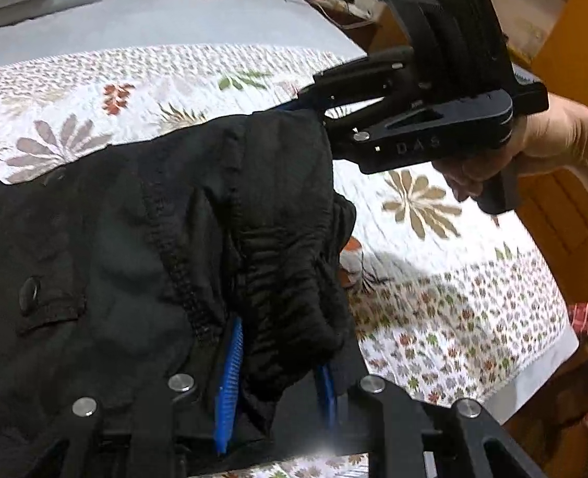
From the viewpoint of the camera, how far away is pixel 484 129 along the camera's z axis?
4.66 inches

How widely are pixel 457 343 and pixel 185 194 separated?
318 mm

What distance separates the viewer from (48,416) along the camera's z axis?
4.06 inches

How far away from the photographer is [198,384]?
2.95 inches

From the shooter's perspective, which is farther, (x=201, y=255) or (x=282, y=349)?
(x=201, y=255)

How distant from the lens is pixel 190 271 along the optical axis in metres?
0.12

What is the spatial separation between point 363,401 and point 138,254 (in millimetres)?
105

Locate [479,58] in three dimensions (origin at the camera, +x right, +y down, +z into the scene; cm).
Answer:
(8.7, -8.4, 11.3)

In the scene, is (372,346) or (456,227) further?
(456,227)

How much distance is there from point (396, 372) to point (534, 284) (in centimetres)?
34.2

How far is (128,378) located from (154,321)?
0.100 feet

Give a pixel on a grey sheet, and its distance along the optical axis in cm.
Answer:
(170, 18), 70.3 cm

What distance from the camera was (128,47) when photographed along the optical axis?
1.801 feet

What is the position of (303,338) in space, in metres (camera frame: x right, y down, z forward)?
(0.003, 0.031, 0.098)

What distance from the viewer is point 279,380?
0.321ft

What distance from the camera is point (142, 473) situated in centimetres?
4.4

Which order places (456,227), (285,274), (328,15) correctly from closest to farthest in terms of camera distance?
1. (285,274)
2. (456,227)
3. (328,15)

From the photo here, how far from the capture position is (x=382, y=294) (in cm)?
32.0
